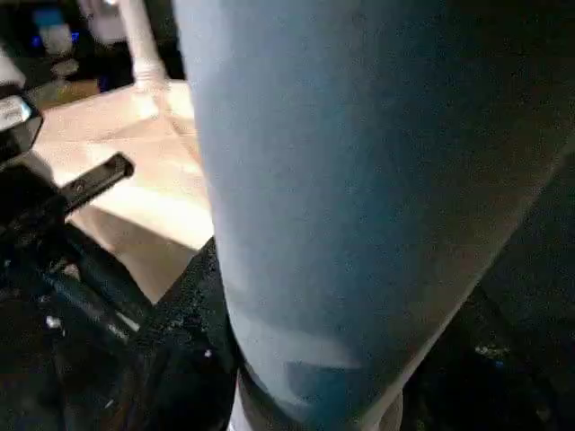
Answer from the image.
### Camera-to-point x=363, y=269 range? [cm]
5

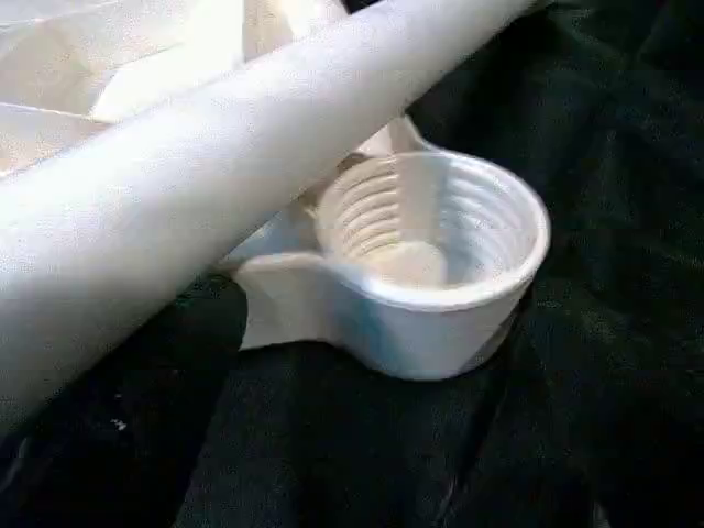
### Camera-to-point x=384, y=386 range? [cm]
12

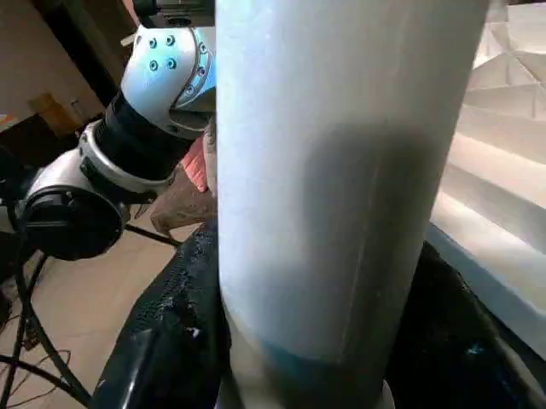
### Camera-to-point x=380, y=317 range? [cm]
7

